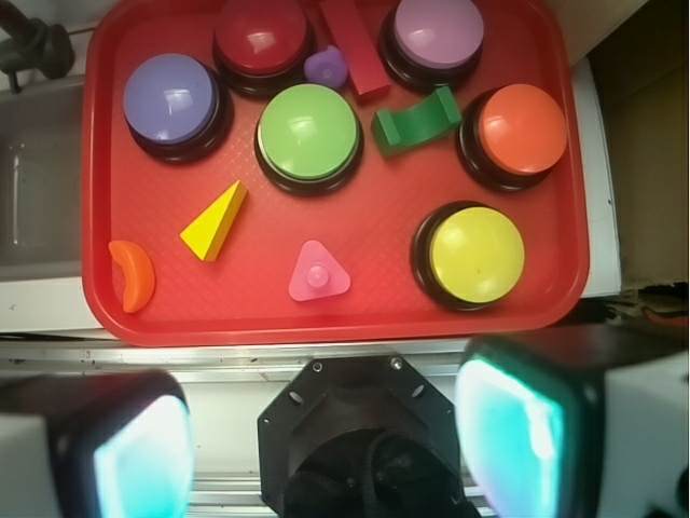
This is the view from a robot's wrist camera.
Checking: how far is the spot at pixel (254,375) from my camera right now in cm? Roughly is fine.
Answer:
33 cm.
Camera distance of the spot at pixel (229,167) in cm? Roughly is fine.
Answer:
34 cm.
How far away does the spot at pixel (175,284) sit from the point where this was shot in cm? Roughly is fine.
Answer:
33 cm.
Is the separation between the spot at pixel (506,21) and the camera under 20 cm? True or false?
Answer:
False.
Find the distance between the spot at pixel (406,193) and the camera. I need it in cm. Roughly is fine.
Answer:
34 cm.
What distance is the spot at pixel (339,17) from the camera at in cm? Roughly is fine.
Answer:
33 cm.
